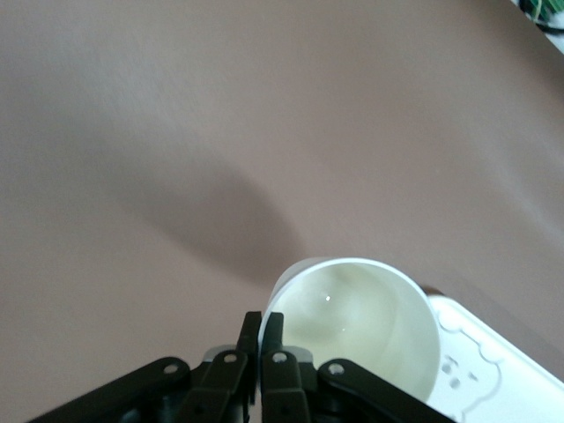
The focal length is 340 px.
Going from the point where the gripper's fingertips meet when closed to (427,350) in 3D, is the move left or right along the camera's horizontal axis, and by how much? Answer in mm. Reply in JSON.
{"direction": "right", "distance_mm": 73}

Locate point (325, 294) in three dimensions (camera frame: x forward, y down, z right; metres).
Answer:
(0.207, 0.048, 0.025)

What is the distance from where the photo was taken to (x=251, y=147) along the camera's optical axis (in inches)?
10.91

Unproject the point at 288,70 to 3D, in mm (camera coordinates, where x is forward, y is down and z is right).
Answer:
(275, -117, 3)

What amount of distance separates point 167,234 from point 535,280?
1.057 ft

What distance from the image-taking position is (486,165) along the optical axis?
0.956 feet

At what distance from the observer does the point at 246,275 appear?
28.4cm

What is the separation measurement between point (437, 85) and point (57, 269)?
347mm

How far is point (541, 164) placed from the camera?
0.967ft

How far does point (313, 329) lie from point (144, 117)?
20.5cm

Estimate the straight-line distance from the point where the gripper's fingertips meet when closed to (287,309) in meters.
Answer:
0.043

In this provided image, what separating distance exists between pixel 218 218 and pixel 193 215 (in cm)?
2.0

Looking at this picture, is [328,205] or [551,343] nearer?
[328,205]

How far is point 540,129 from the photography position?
11.52 inches

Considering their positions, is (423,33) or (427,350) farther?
(423,33)

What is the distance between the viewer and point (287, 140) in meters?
0.279

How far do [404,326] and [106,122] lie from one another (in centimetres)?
25.8

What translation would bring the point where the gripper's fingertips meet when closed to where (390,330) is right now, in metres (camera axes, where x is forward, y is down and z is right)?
(0.009, -0.004, 0.064)

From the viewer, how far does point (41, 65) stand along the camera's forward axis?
26.2cm

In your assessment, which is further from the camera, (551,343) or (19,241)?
(551,343)

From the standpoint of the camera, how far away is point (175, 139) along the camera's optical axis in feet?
0.895

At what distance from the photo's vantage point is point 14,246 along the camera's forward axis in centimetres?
27.0

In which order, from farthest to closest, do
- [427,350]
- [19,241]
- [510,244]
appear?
[510,244]
[19,241]
[427,350]

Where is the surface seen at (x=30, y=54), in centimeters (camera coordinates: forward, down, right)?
(26.1, -12.4, -19.6)

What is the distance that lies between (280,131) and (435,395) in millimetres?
266

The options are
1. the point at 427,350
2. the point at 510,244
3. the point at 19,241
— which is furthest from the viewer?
the point at 510,244

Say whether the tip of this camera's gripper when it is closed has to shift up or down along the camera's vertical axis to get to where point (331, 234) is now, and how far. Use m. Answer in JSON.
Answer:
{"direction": "up", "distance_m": 0.046}
